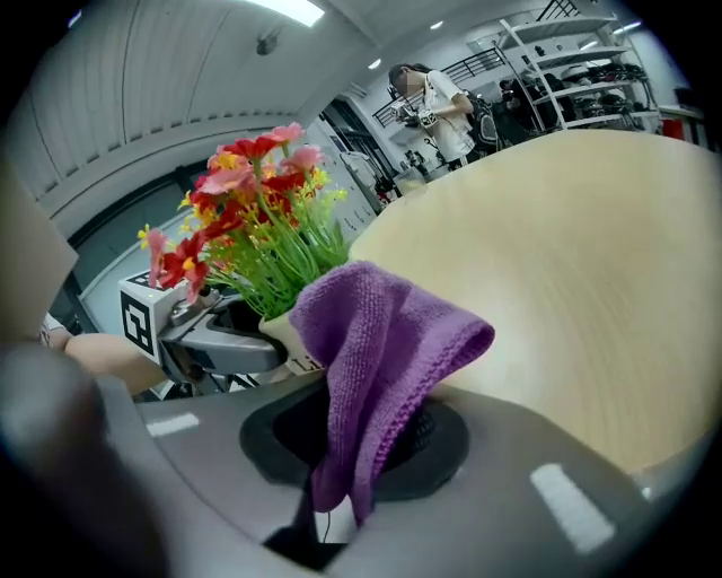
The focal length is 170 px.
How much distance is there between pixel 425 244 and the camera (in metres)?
0.309

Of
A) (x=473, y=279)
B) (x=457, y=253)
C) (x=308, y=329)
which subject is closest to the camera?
(x=308, y=329)

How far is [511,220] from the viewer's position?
0.195 metres

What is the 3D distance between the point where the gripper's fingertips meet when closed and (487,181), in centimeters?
56.0

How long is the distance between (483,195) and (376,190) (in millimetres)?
3756

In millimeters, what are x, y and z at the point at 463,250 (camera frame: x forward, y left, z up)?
(224, -153, 54)

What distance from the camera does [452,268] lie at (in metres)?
0.210

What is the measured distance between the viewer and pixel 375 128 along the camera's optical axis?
15.065ft

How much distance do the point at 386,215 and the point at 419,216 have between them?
28.5 centimetres

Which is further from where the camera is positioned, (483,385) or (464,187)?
(464,187)

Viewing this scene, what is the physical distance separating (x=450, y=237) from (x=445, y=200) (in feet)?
0.829

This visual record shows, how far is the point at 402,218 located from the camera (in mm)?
533

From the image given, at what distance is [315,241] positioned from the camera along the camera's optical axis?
0.440ft

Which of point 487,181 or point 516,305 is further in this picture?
point 487,181

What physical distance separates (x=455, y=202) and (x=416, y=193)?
29.2 centimetres

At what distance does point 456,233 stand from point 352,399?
0.999ft

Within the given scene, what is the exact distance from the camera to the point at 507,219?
0.203 m

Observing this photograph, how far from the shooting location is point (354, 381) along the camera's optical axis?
0.235 ft

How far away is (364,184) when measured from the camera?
10.144 ft

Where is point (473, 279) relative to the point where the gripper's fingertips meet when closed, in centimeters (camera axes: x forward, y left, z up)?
(6.5, -13.7, 6.1)

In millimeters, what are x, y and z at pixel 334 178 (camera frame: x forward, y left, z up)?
(2177, 334, 1531)

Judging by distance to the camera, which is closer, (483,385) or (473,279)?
(483,385)

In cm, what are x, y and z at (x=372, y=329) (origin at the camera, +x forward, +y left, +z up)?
(7.6, -0.7, -1.9)

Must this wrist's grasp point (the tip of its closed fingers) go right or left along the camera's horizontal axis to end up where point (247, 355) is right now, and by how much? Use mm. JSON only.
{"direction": "left", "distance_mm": 72}

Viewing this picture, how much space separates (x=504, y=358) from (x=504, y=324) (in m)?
0.030

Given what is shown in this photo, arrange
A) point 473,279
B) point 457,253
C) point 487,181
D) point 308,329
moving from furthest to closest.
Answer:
point 487,181 → point 457,253 → point 473,279 → point 308,329
